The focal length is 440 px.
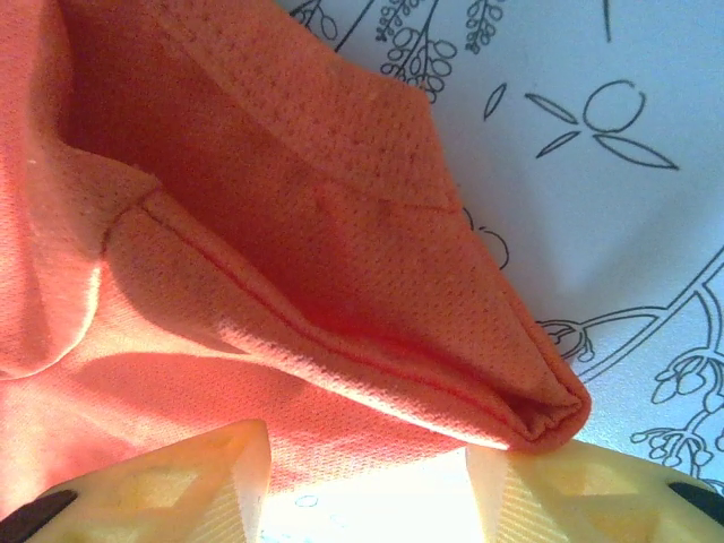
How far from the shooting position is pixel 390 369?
2.99 inches

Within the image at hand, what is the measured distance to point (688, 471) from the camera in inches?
3.05

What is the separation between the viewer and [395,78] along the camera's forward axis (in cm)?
6.5

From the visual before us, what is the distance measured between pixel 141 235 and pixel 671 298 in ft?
0.28

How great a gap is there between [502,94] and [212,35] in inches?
1.76

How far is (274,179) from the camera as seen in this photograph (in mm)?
74

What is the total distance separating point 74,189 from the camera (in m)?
0.07

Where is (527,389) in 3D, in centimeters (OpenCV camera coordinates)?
(2.7, 2.0, 7.4)

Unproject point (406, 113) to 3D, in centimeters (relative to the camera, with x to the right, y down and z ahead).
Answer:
(0.6, -2.3, 6.5)

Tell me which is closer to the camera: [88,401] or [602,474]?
[602,474]

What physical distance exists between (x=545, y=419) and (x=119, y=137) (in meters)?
0.09

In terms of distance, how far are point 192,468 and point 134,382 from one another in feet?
0.17

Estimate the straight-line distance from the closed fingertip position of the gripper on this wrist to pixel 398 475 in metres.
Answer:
0.02

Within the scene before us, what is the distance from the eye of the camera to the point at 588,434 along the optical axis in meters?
0.08

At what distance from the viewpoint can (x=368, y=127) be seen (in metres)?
0.07

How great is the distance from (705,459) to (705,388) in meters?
0.02

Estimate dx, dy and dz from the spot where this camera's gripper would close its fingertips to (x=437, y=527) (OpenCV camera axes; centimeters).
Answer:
(1.8, 3.1, 2.1)

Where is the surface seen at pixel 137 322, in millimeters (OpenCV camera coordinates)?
(-47, 11, 91)

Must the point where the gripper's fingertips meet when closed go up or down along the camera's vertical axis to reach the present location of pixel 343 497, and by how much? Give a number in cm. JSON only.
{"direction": "down", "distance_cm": 2.4}

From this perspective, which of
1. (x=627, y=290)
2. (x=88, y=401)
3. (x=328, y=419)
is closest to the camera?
(x=627, y=290)

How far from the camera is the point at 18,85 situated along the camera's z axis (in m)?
0.08

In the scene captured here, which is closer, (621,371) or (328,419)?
(621,371)

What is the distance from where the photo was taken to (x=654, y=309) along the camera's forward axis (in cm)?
6.6

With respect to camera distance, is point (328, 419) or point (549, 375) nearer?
point (549, 375)

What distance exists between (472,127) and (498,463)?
55 mm

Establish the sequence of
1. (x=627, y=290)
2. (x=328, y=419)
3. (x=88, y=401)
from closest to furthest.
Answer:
(x=627, y=290)
(x=328, y=419)
(x=88, y=401)

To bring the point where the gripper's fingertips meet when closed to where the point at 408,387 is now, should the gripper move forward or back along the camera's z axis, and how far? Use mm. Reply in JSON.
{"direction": "back", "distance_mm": 18}
